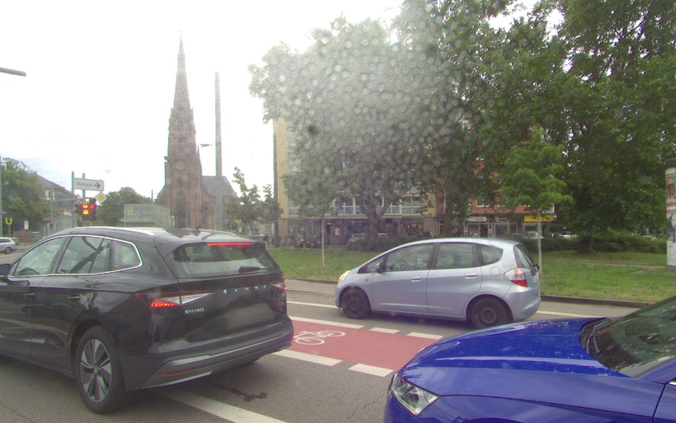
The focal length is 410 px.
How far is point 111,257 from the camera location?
395 cm

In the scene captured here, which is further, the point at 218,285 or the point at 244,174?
the point at 244,174

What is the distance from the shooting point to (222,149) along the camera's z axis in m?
23.6

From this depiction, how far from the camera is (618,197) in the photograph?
24.4 meters

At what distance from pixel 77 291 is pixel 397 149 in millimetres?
23859

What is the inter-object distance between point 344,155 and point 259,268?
38.1 m

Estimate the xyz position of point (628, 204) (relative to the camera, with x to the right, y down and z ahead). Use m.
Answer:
(16.03, -0.40, 21.83)

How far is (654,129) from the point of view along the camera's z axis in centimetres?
2112

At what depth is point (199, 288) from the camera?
3484 mm

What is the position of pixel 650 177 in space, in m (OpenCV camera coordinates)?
(17.34, -1.80, 21.92)

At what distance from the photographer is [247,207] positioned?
1125 inches

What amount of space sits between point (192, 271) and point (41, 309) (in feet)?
5.93

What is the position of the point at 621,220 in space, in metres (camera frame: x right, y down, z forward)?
(16.28, 0.46, 22.70)

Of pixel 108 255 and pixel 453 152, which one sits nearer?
pixel 108 255

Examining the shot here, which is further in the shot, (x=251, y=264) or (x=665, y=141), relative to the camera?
(x=665, y=141)

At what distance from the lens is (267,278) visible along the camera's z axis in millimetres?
4170

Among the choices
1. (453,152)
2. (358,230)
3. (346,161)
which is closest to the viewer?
(453,152)

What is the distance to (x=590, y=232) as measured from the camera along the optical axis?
23519 millimetres

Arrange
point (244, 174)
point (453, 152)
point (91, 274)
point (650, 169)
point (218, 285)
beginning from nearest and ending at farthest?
point (218, 285) < point (91, 274) < point (650, 169) < point (244, 174) < point (453, 152)

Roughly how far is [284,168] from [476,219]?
24.7m

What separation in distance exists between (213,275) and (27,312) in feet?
7.13

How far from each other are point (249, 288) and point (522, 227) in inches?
2055

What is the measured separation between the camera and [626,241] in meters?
28.2
